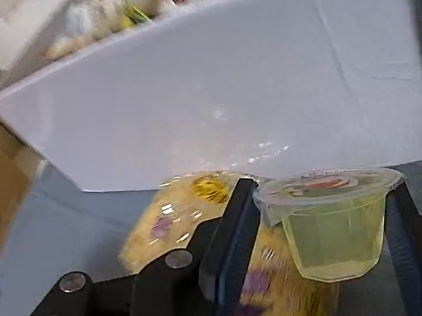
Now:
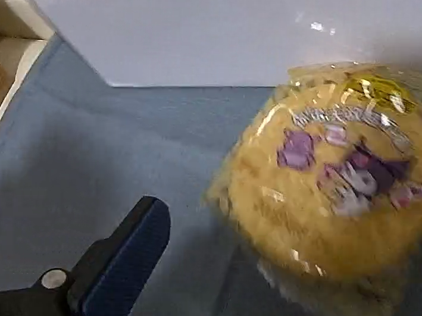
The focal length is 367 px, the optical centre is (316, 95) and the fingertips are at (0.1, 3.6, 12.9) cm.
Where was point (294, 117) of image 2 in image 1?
[163, 209]
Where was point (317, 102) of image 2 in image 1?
[175, 199]
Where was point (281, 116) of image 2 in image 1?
[157, 209]
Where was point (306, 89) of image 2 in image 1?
[172, 191]
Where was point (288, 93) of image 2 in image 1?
[164, 195]
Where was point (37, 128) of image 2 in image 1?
[40, 222]
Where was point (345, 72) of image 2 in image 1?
[190, 179]
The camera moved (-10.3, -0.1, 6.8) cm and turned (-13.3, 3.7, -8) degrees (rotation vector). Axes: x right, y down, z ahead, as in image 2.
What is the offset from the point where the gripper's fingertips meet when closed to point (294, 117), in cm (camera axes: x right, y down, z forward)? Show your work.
In image 1: (163, 209)
Lens distortion: too large to triangulate
Depth ≈ 13.5 cm
Right of the camera = (x - centre x) * depth / focal length = (294 - 316) * 13.5 / 367 = -0.8 cm
Down from the camera = (y - centre y) * depth / focal length = (117 - 95) * 13.5 / 367 = 0.8 cm
From the fingertips = (right, down, depth) - fingertips = (-0.8, 0.8, 13.5) - (0.1, 3.6, 12.9) = (-0.9, -2.8, 0.6) cm
Would the fingertips close on that exact spot? no
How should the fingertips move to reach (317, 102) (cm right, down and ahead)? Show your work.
In image 1: (175, 199)
Lens distortion: too large to triangulate
Depth ≈ 13.7 cm
Right of the camera = (x - centre x) * depth / focal length = (317 - 316) * 13.7 / 367 = 0.0 cm
Down from the camera = (y - centre y) * depth / focal length = (102 - 95) * 13.7 / 367 = 0.3 cm
From the fingertips = (right, down, depth) - fingertips = (0.0, 0.3, 13.7) - (0.1, 3.6, 12.9) = (-0.1, -3.3, 0.8) cm
Would the fingertips close on that exact spot? no
